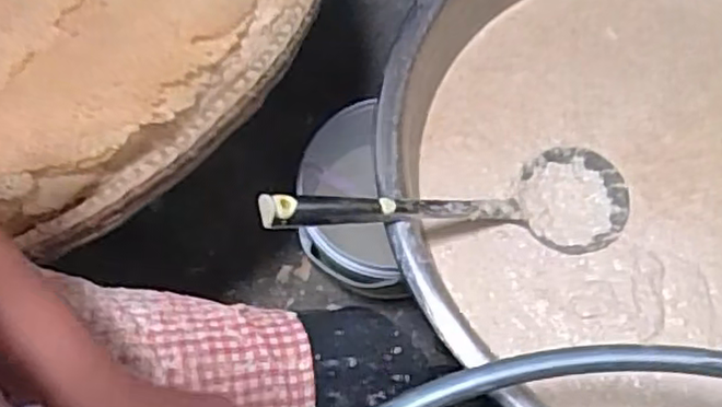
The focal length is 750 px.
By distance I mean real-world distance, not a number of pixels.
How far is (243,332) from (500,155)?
35.0 cm

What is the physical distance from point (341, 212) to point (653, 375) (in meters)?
0.32

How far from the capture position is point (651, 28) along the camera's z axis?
2.619ft

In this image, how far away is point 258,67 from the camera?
0.65 meters

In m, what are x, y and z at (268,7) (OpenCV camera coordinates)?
(-0.085, -0.181, 0.691)

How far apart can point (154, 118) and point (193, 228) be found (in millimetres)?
529

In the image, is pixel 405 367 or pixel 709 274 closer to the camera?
pixel 405 367

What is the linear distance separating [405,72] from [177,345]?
321mm

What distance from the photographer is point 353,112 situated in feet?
3.12

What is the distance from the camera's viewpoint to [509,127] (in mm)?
770

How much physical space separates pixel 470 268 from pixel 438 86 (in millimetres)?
192

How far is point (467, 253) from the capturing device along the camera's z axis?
717 mm

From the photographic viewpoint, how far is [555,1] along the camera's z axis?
807 mm

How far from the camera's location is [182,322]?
520 millimetres

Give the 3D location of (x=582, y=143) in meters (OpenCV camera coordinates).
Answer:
(0.224, -0.060, 0.755)

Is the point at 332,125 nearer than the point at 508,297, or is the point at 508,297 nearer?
the point at 508,297

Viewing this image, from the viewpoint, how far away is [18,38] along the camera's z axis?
0.64 m

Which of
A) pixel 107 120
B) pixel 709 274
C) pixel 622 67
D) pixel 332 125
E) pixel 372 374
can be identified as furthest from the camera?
pixel 332 125

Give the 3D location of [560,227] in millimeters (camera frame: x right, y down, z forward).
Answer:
(196, 23, 732)

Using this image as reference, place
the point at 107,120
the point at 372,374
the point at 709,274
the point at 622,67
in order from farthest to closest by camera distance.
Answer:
the point at 622,67, the point at 709,274, the point at 107,120, the point at 372,374

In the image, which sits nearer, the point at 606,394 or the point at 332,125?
the point at 606,394

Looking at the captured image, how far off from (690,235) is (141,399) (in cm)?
53.4

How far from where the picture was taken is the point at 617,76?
0.78 m
